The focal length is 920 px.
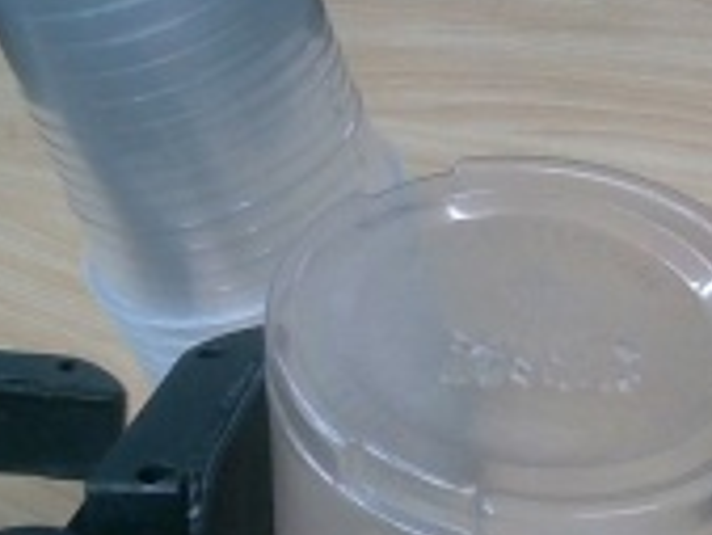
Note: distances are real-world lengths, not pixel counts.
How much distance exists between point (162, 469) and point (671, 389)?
0.144 ft

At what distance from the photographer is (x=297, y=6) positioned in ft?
0.534

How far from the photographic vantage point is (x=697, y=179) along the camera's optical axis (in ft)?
1.044

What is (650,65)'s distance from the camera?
38.5 centimetres

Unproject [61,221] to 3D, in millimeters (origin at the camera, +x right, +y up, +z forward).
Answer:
(-126, 19, 408)

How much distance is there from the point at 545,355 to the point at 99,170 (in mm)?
107

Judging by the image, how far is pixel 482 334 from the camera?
8.6cm

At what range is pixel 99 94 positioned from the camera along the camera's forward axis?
6.18 inches

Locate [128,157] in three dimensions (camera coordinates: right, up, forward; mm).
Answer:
(-38, 18, 162)

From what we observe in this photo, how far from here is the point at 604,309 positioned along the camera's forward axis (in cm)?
8.7

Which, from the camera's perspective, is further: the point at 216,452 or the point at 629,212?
the point at 629,212

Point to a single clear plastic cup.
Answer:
[520,486]

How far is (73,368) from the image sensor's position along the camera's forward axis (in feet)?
0.562

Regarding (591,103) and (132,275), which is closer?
(132,275)

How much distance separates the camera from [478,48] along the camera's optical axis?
435mm

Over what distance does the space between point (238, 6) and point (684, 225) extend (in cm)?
8.8

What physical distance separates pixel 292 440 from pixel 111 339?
0.268 metres

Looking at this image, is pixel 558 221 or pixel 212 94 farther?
pixel 212 94
